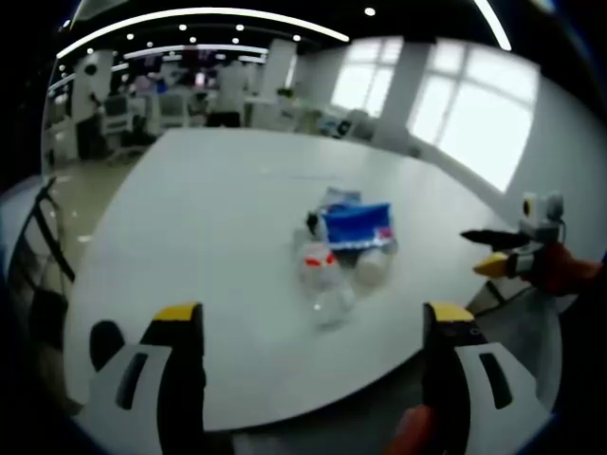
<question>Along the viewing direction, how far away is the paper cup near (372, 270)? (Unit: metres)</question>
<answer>0.314 m.</answer>
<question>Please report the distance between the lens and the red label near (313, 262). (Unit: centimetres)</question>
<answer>28.4 cm.</answer>
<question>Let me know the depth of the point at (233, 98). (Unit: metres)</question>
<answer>2.013 m.</answer>
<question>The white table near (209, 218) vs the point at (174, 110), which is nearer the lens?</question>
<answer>The white table near (209, 218).</answer>
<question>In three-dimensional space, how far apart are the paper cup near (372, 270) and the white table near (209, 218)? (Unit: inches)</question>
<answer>12.6 in.</answer>
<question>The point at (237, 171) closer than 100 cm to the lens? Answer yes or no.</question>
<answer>Yes.</answer>
